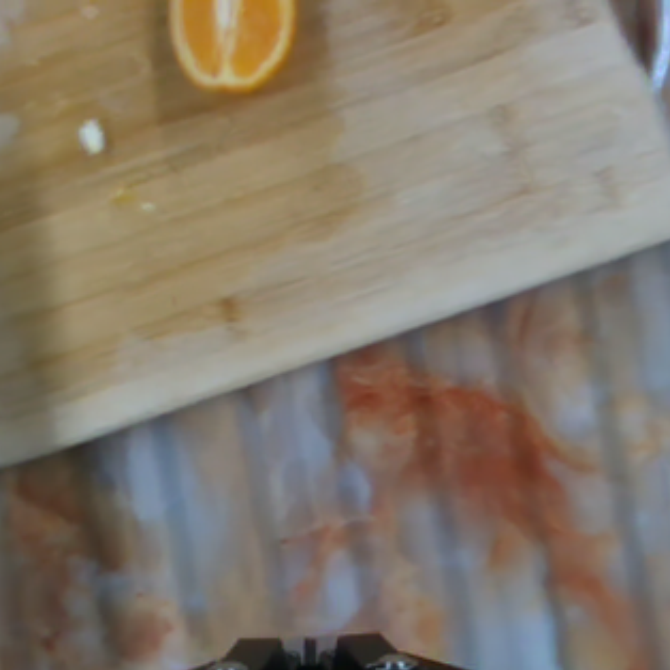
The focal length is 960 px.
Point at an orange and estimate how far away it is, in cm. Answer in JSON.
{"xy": [229, 52], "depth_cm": 39.0}
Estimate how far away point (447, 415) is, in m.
0.435
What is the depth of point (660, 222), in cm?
41.5
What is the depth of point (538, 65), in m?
0.418
